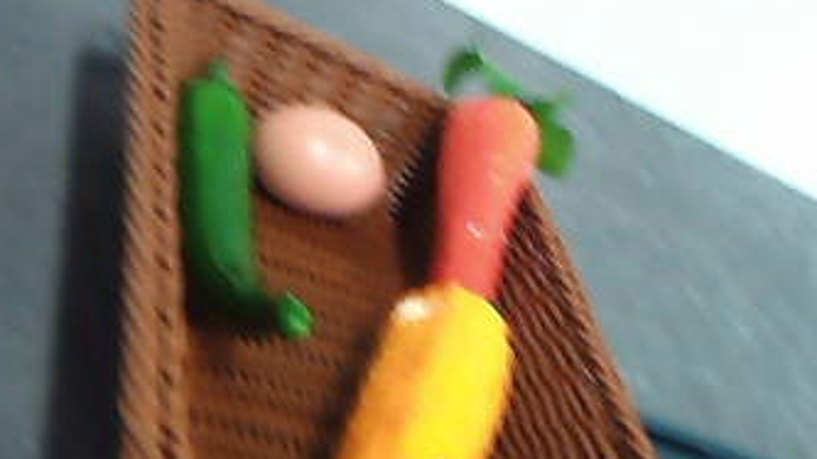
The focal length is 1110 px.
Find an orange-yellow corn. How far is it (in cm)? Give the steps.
Position in the image: (428, 398)
Edge pixels: (357, 398), (492, 443)
Apparent size = √((492 - 357)² + (443 - 398)²) = 142 px
True size ≈ 4.6 cm
Depth = focal length · true size / apparent size = 1110 · 4.6 / 142 = 36.0 cm
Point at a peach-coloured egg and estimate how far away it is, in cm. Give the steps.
Position in the image: (322, 163)
Edge pixels: (320, 106), (320, 214)
Apparent size = 214 - 106 = 108 px
True size ≈ 4.5 cm
Depth = focal length · true size / apparent size = 1110 · 4.5 / 108 = 46.2 cm
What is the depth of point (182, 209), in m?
0.389
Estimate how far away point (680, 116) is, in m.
0.974
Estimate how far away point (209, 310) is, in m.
0.366
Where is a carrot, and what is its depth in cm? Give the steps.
Position in the image: (477, 187)
Edge pixels: (437, 190), (522, 201)
Apparent size = √((522 - 437)² + (201 - 190)²) = 86 px
True size ≈ 3.7 cm
Depth = focal length · true size / apparent size = 1110 · 3.7 / 86 = 47.8 cm
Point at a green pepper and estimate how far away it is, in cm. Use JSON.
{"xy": [222, 202], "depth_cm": 39.4}
